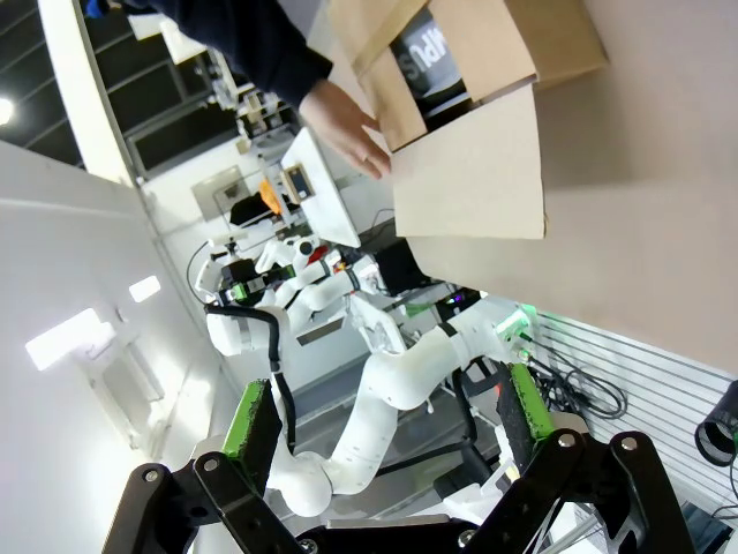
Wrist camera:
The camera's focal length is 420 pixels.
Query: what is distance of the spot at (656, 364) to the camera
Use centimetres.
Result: 58.9
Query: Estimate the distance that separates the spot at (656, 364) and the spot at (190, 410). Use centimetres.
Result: 355.8
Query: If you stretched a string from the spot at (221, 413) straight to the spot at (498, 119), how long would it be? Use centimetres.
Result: 426.2
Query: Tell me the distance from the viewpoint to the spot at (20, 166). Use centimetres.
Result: 227.9
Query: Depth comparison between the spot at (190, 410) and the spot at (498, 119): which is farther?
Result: spot at (190, 410)
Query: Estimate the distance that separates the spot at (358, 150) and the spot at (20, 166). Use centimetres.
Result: 320.8
